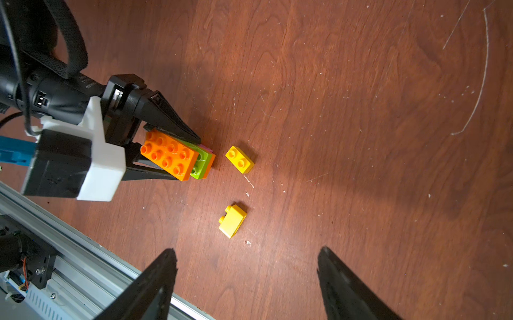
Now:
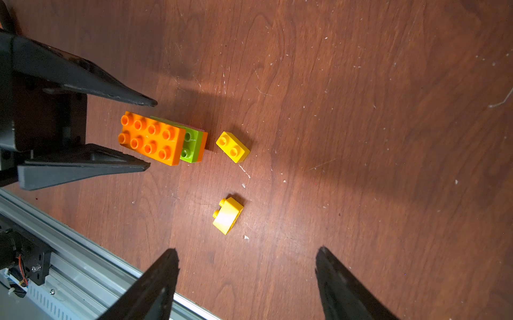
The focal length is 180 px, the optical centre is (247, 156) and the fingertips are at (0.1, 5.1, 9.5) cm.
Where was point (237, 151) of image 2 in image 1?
[244, 163]
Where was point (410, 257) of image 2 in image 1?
[393, 262]
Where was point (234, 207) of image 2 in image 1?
[239, 213]
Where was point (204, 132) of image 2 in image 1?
[212, 154]
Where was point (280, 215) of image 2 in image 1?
[279, 222]
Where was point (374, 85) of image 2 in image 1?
[360, 113]
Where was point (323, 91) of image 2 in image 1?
[318, 116]
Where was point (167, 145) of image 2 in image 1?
[181, 163]
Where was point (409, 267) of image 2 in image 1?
[393, 271]
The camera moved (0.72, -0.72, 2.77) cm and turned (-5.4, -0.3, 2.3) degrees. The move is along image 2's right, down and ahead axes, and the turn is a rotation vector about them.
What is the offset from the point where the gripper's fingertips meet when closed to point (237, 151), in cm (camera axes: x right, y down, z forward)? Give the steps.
Same point in image 1: (244, 163)
Lens distortion: small
Corrected for the turn = (244, 163) rotated by (5.4, 0.3, -2.3) degrees = (245, 146)
Disparity in x = 245 - 237 = 8 px, too small to triangulate
Depth ≈ 17.9 cm
Right of the camera = (x - centre x) * depth / focal length = (237 - 247) * 17.9 / 180 = -1.0 cm
Down from the camera = (y - centre y) * depth / focal length = (151 - 156) * 17.9 / 180 = -0.5 cm
From the fingertips = (right, down, depth) - fingertips = (-1.0, -0.5, 17.9) - (0.1, 5.1, 9.5) = (-1.1, -5.6, 8.4) cm
Between the fingers? no
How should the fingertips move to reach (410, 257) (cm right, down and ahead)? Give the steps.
Same point in image 1: (393, 262)
Lens distortion: small
Corrected for the turn = (393, 262) rotated by (5.4, 0.3, -2.3) degrees = (391, 235)
Disparity in y = 235 - 257 = -22 px
Pixels from centre = 235 - 156 = 79 px
Depth = (focal length * move down - pixels from centre * move ahead) / disparity = (180 * (-0.72) - 79 * 2.77) / (-22) = (-129.6 - 218.83) / (-22) = -348.43 / (-22) = 15.8 cm
Right of the camera ≈ 14.3 cm
Down from the camera ≈ 8.2 cm
From the fingertips = (right, down, depth) - fingertips = (14.3, 8.2, 15.8) - (0.1, 5.1, 9.5) = (14.2, 3.1, 6.3) cm
Between the fingers? no
